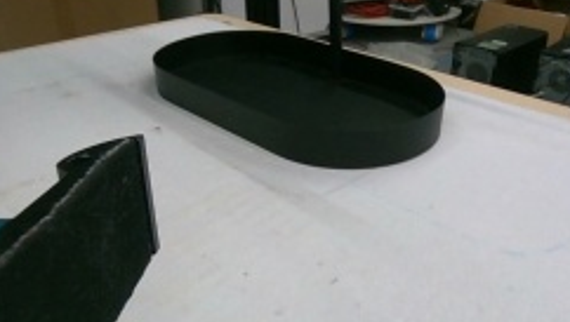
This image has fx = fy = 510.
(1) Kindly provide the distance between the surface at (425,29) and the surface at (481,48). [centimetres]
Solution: 149.5 cm
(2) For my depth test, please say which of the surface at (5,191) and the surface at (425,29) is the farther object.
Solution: the surface at (425,29)
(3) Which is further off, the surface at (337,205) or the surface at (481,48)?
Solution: the surface at (481,48)
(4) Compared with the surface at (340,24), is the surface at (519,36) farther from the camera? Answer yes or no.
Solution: yes
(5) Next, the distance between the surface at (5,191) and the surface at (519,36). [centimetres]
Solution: 179.6 cm
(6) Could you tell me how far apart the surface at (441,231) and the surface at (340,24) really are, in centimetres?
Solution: 25.7 cm
